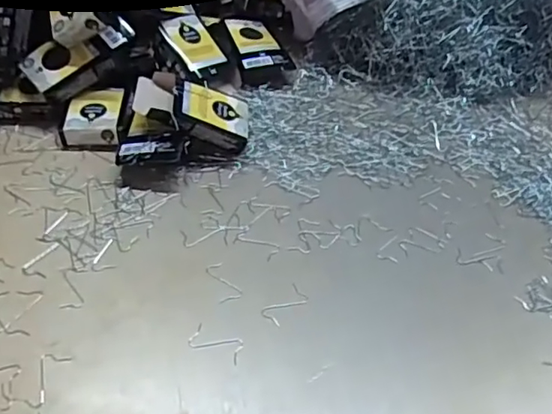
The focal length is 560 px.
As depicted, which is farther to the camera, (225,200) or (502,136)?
(502,136)

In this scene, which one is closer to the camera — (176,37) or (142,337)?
(142,337)

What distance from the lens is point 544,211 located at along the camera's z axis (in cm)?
47.3

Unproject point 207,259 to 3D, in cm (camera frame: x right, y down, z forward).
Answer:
(-5.1, 3.9, 42.0)

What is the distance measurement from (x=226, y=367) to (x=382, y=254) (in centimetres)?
15.2

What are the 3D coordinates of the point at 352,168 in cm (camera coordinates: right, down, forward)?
(6.8, -3.4, 50.3)

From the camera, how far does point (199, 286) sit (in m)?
0.402

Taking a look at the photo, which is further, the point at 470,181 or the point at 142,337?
the point at 470,181

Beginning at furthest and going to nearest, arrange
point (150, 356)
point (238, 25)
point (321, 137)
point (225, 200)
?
1. point (238, 25)
2. point (321, 137)
3. point (225, 200)
4. point (150, 356)

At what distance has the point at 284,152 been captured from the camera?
50.9 cm

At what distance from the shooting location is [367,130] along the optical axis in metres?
0.540

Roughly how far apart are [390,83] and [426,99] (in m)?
0.041

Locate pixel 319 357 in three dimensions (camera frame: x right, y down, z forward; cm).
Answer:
(2.8, 9.9, 37.1)

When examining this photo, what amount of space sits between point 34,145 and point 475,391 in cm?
40.5

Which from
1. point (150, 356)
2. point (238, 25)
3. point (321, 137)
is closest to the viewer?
point (150, 356)

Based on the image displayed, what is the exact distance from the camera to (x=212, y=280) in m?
0.406

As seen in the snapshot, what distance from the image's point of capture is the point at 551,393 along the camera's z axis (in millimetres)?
361

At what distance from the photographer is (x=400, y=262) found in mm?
431

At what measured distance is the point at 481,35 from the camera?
1.865ft

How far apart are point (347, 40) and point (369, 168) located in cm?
17.7

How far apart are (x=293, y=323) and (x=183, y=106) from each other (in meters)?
0.203

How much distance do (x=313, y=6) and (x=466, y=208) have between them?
253 mm

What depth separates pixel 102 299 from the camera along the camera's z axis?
39.1 centimetres
